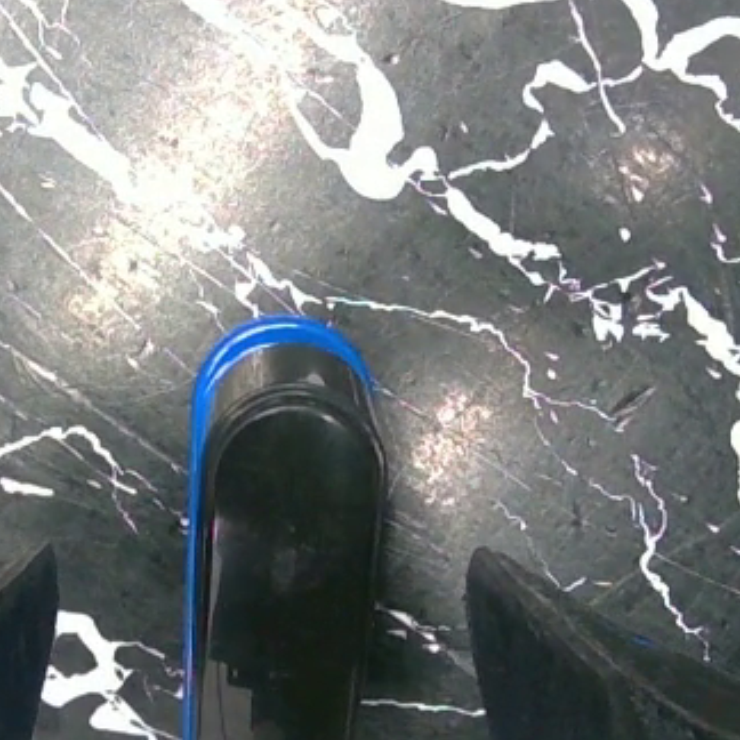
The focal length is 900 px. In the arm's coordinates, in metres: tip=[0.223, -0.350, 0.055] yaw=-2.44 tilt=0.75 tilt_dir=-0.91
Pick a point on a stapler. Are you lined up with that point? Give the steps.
Stapler: at (284, 658)
Where the gripper would land if lowered vertically: (259, 568)
Error right in the image ~ 0.004 m
Error up in the image ~ -0.010 m
Image right, in the arm's axes = (cos(yaw), sin(yaw)) = (cos(-2.44), sin(-2.44)) = (-0.764, -0.645)
Image up, in the arm's axes = (-sin(yaw), cos(yaw)) = (0.645, -0.764)
Move = error right * image right + error up * image up = 0.004 * (-0.764, -0.645) + (-0.010) * (0.645, -0.764) = (-0.010, 0.005) m
Goal = tip + move = (0.223, -0.350) + (-0.010, 0.005) = (0.213, -0.345) m
Length of the move = sqrt((-0.010)**2 + 0.005**2) = 0.011 m
Lined up (within 0.02 m)? 0.011 < 0.02, so yes
